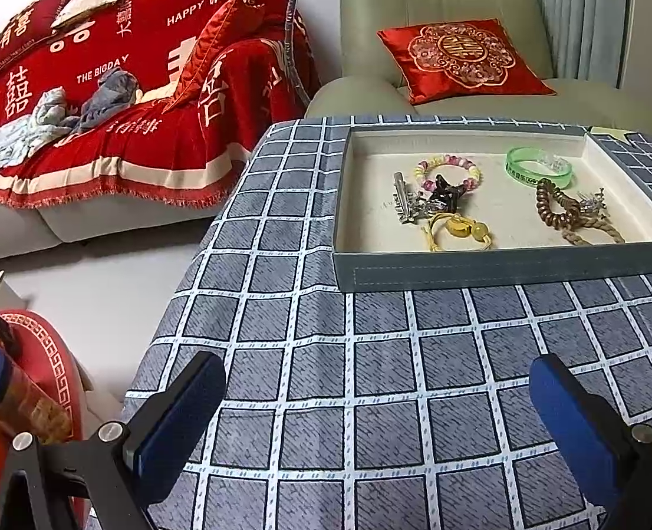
**Question:** Which has the lower depth value, the tray at [507, 267] or the surface at [366, 52]?
**Answer:** the tray at [507, 267]

**Question:** Say the depth of the desk at [371, 377]. Measure in cm.
**Answer:** roughly 19.7 centimeters

**Question:** In three-dimensional space, how far apart are the surface at [236, 206] and the tray at [507, 267]? Measure in cm.
**Answer:** roughly 24.3 centimeters

**Question:** What's the depth of the surface at [236, 206] in this frame? Measure in cm.
**Answer:** roughly 33.6 centimeters

**Question:** Find the distance between the surface at [309, 231] and the camera. Measure in cm.
**Answer:** roughly 30.5 centimeters

**Question:** What's the depth of the surface at [328, 112] in this frame? Measure in cm.
**Answer:** roughly 70.5 centimeters

